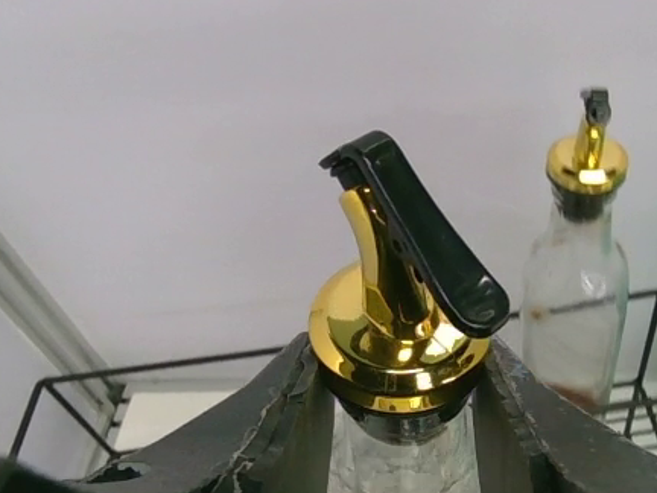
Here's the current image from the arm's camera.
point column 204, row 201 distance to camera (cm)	56.3
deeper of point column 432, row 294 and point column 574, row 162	point column 574, row 162
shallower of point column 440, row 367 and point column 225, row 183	point column 440, row 367
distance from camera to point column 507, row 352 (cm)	12.1
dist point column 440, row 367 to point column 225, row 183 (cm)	44.4
